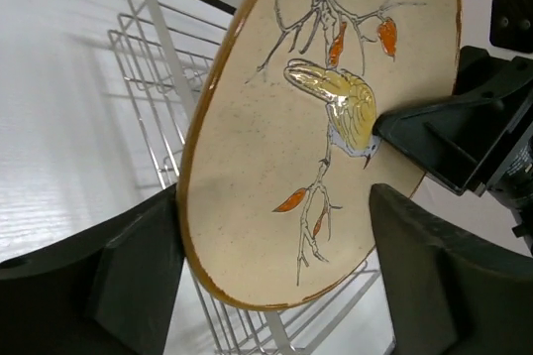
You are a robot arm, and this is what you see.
- forward reach from the gripper tips to the plate located at [333, 92]: 5.2 cm
- the plate located at [333, 92] lateral offset from jaws: right: 2.3 cm
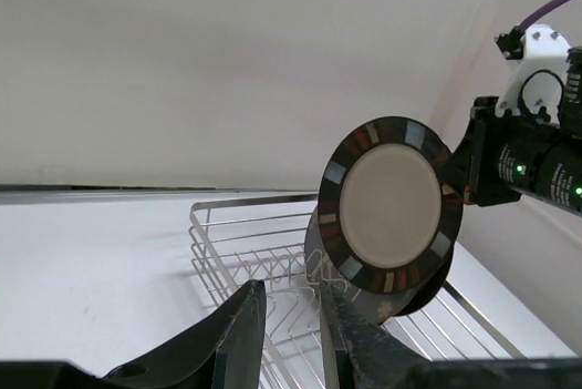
- forward reach from the gripper tips to the cream-centred plate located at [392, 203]: 29.7 cm
- the cream-centred plate lateral offset from jaws: right: 11.3 cm
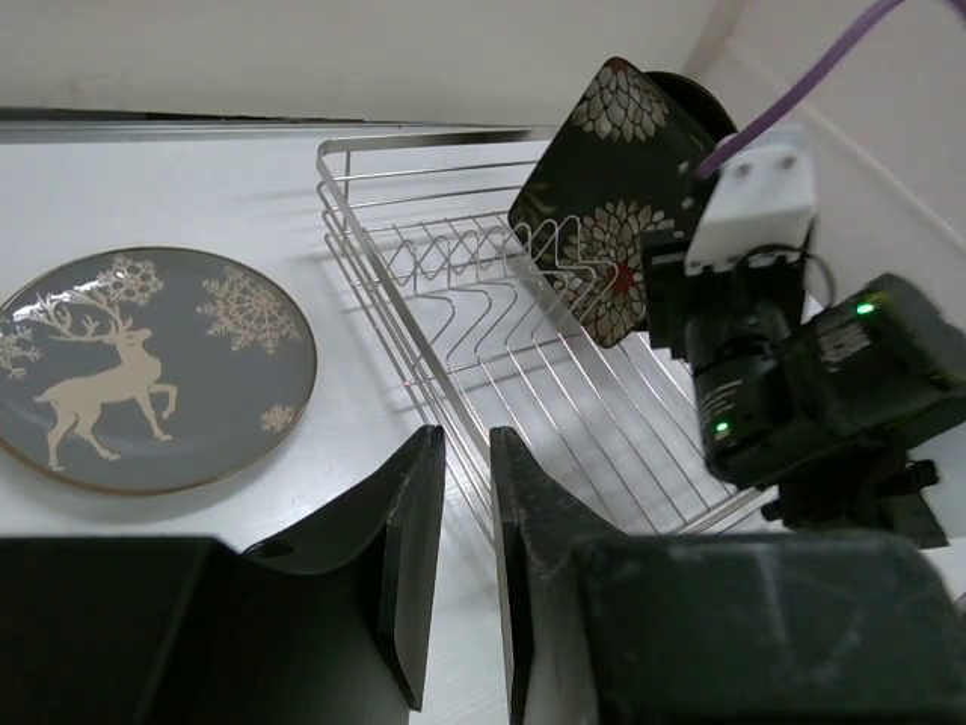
- forward reach from the gripper tips to the dish rack located at [455, 302]: 32.3 cm
- the dish rack located at [455, 302] lateral offset from jaws: left: 2.4 cm
